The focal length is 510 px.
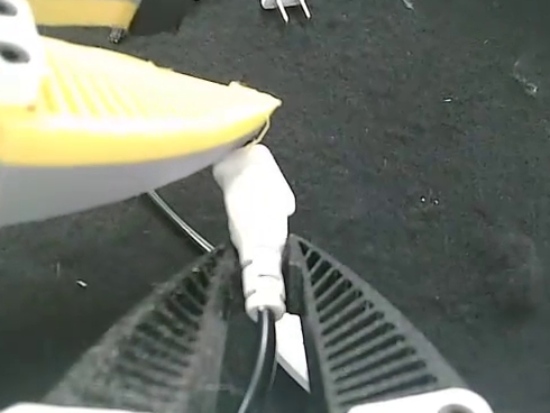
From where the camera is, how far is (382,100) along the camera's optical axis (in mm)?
252

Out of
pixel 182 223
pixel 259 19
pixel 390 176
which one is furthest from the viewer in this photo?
pixel 259 19

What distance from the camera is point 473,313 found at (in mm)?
213

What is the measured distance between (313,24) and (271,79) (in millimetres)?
46

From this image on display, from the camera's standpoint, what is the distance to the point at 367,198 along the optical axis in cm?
22.7

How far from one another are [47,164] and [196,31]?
18.8cm

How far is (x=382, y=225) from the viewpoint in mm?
222

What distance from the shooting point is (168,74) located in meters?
0.102

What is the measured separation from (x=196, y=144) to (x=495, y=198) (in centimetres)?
18.5

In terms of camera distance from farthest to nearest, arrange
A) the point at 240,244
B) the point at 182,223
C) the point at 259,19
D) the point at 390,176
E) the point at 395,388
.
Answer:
the point at 259,19 → the point at 390,176 → the point at 182,223 → the point at 240,244 → the point at 395,388

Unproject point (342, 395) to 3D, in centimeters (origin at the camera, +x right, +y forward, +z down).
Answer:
(1.1, 8.3, 3.0)

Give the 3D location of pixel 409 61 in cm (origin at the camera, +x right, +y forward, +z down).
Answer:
(7.2, 26.7, -7.8)

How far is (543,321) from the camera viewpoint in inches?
8.54

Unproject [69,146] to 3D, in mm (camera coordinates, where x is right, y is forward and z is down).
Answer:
(-31, 79, -9)

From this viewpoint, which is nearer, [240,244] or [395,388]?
[395,388]

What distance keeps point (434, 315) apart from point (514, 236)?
0.195ft

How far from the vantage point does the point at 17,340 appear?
18.0cm

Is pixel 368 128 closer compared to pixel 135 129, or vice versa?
pixel 135 129

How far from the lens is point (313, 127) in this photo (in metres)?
0.238

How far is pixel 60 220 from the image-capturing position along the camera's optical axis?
0.200 meters

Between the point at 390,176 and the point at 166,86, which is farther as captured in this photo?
the point at 390,176

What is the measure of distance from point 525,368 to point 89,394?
18.5cm

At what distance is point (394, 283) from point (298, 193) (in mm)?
56
